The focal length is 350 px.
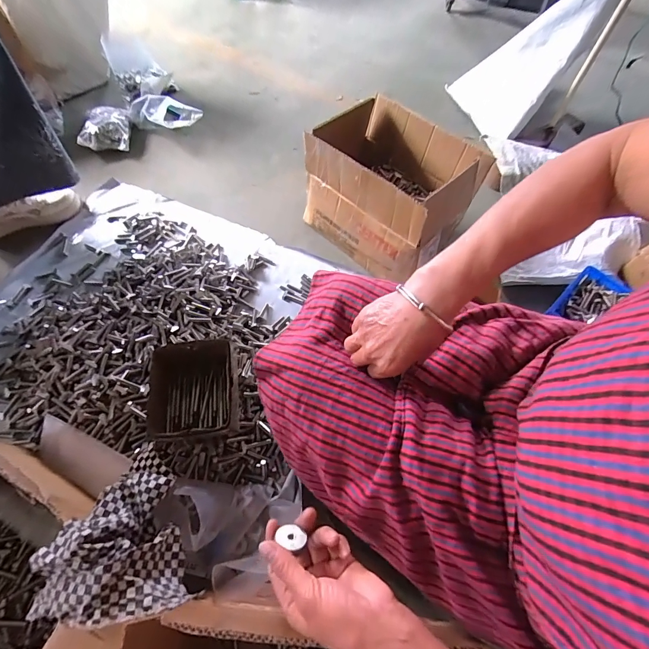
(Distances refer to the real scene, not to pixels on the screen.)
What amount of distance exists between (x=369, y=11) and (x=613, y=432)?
2.360 metres

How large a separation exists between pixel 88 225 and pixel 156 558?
0.876 meters

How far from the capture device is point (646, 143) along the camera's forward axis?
274mm

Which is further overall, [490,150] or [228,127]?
[228,127]

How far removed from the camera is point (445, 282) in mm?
316

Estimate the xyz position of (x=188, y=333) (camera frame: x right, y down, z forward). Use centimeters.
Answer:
(-27.4, 1.9, 71.0)

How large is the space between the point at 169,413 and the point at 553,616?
57.5 centimetres

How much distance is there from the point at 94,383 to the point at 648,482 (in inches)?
30.00

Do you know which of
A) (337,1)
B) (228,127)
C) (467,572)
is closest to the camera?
(467,572)

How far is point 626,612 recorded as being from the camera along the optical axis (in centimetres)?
17.2

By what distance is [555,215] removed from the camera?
30.9 cm

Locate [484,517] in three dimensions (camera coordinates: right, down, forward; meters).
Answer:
(0.147, 0.177, 0.323)

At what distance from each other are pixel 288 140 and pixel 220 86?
0.302 m

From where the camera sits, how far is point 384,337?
34.5cm

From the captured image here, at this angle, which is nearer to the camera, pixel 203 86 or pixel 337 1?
pixel 203 86

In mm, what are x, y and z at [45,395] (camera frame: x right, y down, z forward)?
(-524, 133, 661)

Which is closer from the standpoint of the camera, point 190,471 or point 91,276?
point 190,471

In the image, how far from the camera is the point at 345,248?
0.922 meters

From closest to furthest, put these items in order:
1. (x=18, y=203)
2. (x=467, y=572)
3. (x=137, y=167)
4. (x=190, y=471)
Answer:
(x=467, y=572) < (x=190, y=471) < (x=18, y=203) < (x=137, y=167)

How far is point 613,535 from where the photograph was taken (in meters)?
0.180

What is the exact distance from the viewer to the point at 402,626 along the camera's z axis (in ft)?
0.900

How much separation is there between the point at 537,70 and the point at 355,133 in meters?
0.691

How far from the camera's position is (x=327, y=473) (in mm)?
382
